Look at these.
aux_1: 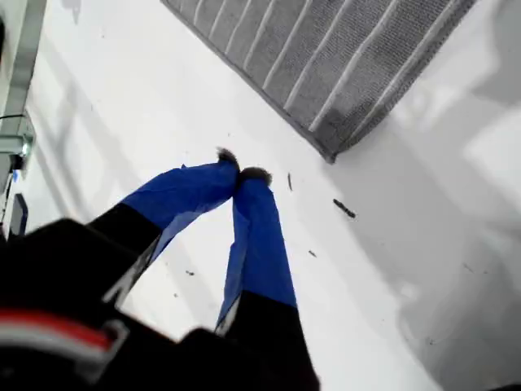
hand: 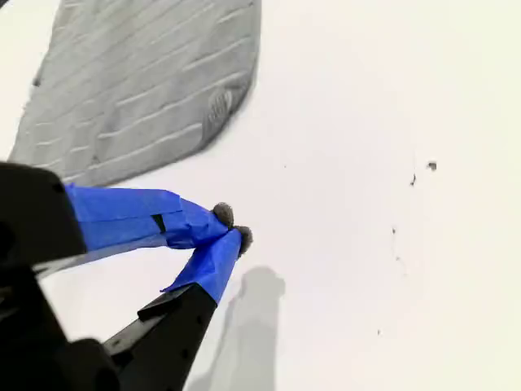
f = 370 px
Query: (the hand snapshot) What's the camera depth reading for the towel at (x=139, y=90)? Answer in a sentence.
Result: It's roughly 0.290 m from the lens.
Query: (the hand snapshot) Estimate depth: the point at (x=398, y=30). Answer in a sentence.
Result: I'd say 0.183 m.
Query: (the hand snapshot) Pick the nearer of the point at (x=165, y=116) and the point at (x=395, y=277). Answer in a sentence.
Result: Pretty sure it's the point at (x=395, y=277).
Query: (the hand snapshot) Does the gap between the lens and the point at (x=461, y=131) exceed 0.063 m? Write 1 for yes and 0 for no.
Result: 1
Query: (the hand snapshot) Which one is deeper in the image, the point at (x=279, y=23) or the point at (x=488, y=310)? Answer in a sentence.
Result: The point at (x=279, y=23) sits farther back.
